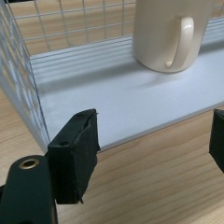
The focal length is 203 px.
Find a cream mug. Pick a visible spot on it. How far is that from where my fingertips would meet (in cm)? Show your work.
Where the fingertips would meet: pixel (151, 125), depth ≈ 11.4 cm
Cream mug: pixel (167, 32), depth ≈ 19.9 cm
Forward = object depth - fingertip depth = 19.9 - 11.4 = 8.5 cm
Right of the fingertips ≈ 2.3 cm
Down from the fingertips ≈ -8.6 cm
Total distance = √(forward² + right² + down²) = √(8.5² + 2.3² + (-8.6)²) = 12.3 cm
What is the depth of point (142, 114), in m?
0.210
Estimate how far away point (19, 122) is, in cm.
21.0
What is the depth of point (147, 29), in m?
0.210
